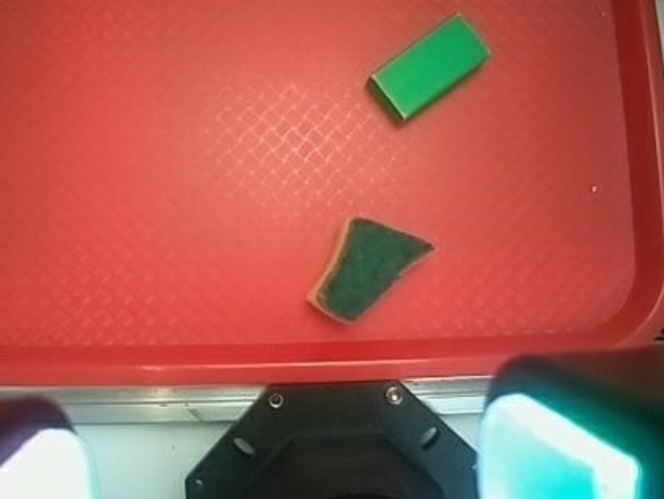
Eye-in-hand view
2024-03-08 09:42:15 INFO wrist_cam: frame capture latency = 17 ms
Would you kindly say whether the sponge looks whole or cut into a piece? Cut into a piece
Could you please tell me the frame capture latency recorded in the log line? The recorded frame capture latency is 17 ms.
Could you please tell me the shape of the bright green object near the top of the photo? A rectangular block
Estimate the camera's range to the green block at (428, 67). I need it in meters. Approx. 0.288 m.
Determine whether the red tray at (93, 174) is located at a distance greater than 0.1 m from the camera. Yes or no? Yes.
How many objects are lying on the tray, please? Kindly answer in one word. Two
